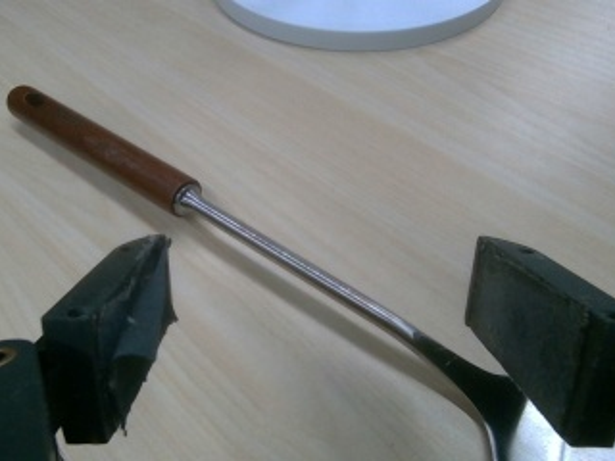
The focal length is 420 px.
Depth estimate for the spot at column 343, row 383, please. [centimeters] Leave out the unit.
14.3
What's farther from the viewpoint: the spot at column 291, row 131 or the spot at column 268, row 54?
spot at column 268, row 54
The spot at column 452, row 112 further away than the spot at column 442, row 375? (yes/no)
Yes
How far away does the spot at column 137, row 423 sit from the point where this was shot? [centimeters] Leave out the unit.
13.4
